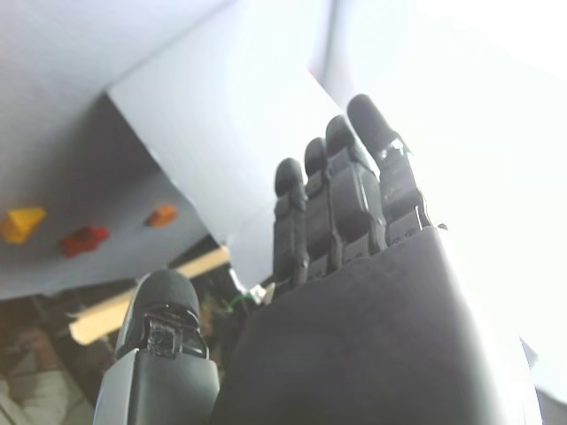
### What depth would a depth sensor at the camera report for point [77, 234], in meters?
about 0.400m

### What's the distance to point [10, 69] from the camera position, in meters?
about 0.181m

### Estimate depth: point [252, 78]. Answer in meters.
about 0.239m

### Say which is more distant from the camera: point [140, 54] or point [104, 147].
point [104, 147]

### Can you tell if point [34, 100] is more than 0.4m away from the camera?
no

